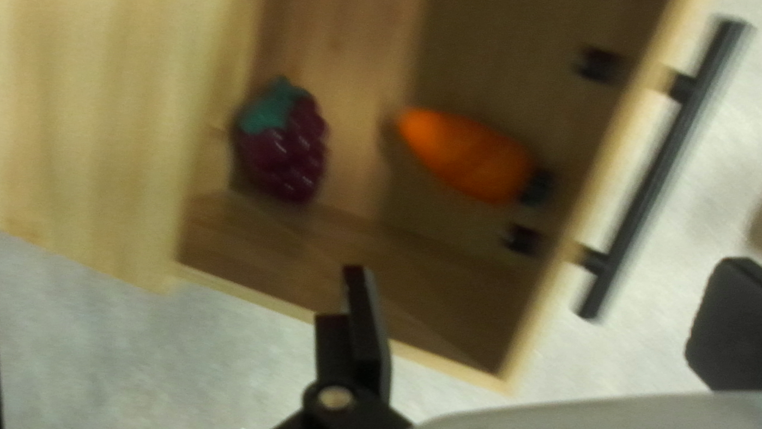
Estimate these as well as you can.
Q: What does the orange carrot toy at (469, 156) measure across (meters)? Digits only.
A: 0.036
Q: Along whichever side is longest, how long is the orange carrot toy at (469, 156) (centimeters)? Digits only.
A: 7.5
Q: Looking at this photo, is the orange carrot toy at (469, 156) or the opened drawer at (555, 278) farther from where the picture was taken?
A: orange carrot toy
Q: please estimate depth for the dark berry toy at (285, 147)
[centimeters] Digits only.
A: 32.4
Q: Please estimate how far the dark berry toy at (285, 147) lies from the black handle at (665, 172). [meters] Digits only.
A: 0.184
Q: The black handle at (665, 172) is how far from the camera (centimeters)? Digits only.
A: 23.3
